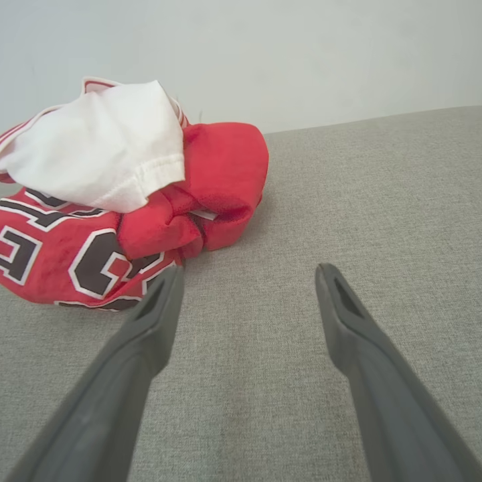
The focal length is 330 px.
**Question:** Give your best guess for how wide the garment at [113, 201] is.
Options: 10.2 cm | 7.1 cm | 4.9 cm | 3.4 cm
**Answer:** 10.2 cm

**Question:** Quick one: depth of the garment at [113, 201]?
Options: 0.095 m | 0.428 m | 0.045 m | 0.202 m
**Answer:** 0.202 m

